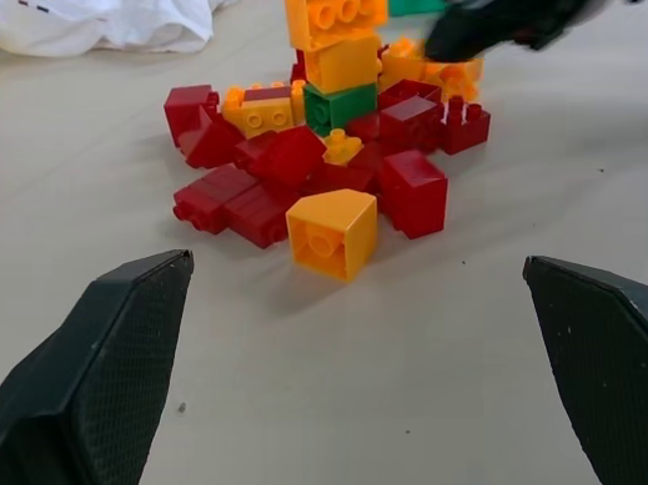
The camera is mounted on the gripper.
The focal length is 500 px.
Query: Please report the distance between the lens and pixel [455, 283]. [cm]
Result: The camera is 21.6 centimetres from pixel [455, 283].
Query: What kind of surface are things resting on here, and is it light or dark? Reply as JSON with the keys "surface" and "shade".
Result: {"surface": "smooth, flat tabletop", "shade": "light"}
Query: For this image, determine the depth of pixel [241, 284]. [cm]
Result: The camera is 22.7 centimetres from pixel [241, 284].
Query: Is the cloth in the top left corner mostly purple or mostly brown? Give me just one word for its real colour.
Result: White
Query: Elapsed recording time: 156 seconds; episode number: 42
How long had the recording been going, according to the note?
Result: The recording had been going for 156 seconds.
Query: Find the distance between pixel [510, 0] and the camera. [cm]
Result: That's 27.0 centimetres.
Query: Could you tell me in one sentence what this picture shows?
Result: A pile of red, yellow-orange and green toy building bricks sits on a pale surface, with two dark gripper fingers in the foreground and a white cloth behind.
